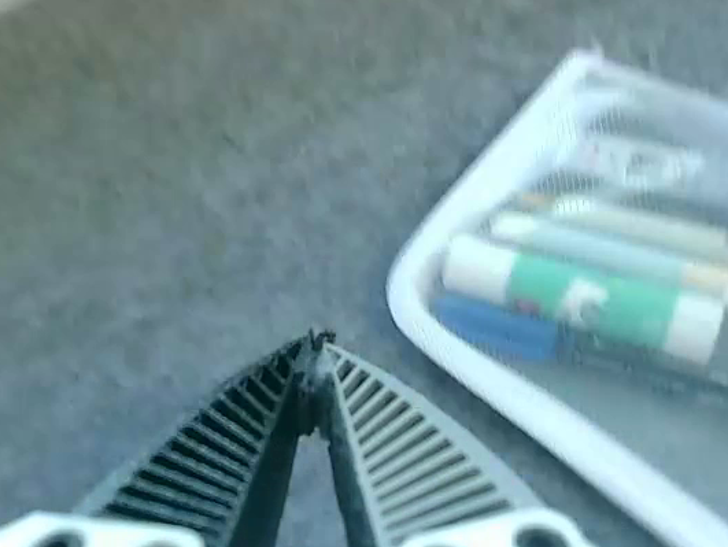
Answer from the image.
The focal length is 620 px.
distance camera the point at x=643, y=424
In centimetres, please. Answer: about 19.7 centimeters
How far away does the point at x=464, y=318 sit from the point where this was shot (centimetres)? Answer: about 23.0 centimeters
Please report the distance between the lens and the point at x=102, y=429. In centimetres, please. Answer: about 24.6 centimeters
how far apart the point at x=517, y=78 and the point at x=331, y=218
In centimetres, please. Answer: about 10.3 centimeters
What is the distance between the camera and the point at x=443, y=122 (centimetres)? Answer: about 27.4 centimeters
